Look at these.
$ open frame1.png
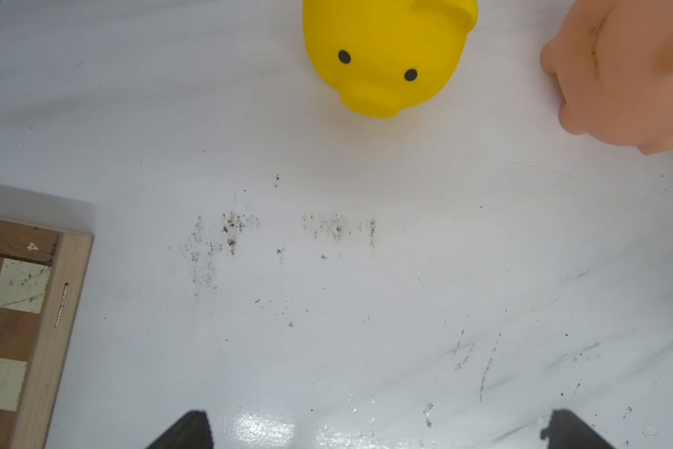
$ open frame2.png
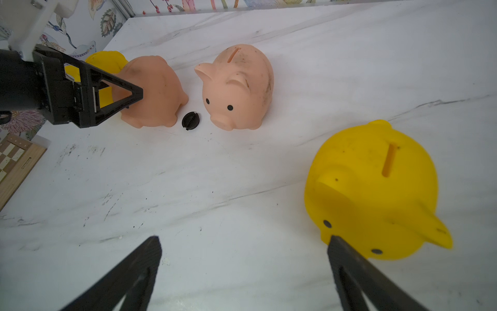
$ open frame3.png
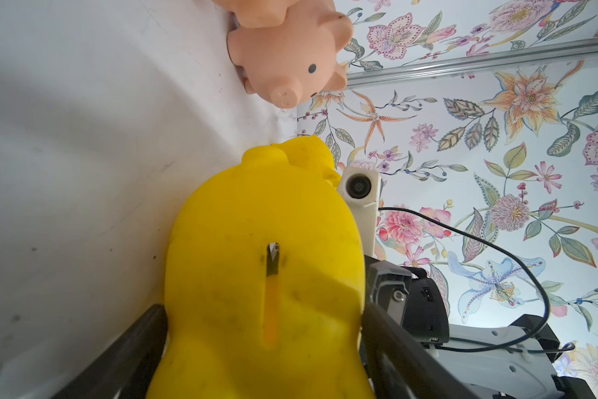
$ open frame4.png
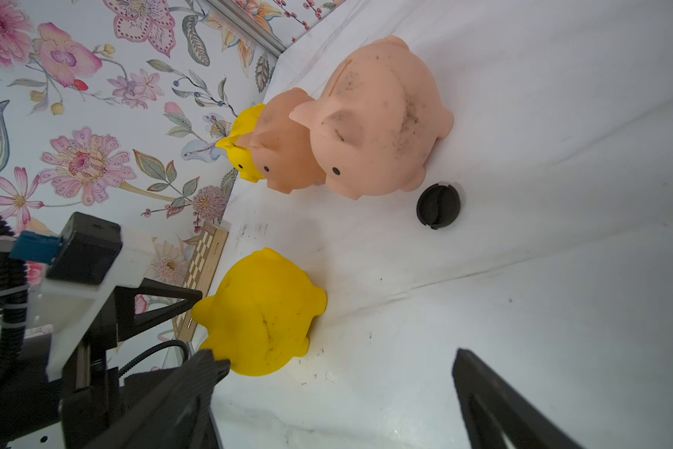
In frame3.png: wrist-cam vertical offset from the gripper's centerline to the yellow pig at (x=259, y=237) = up by 35 millimeters
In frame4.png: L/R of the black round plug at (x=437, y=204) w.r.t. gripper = right
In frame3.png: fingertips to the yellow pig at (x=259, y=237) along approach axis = 5 millimeters
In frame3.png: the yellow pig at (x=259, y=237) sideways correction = left by 2 millimeters
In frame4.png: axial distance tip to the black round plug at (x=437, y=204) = 130 millimeters
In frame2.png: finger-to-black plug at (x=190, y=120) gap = 273 millimeters
